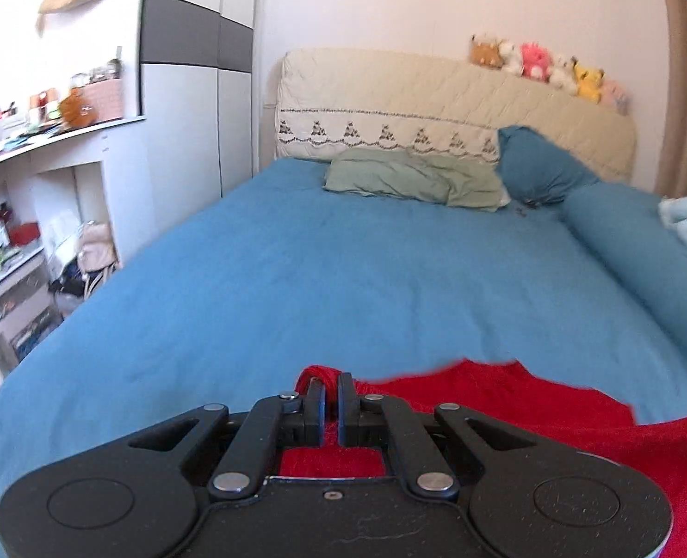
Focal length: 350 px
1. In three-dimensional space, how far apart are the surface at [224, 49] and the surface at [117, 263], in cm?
Best guess: 109.1 cm.
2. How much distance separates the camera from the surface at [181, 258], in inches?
25.2 in from the camera.
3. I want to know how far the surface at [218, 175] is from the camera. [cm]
I'd say 134.3 cm.
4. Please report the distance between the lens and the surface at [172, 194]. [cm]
Maybe 105.0 cm.
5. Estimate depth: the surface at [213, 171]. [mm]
The depth is 1318 mm.
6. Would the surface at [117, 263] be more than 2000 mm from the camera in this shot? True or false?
false
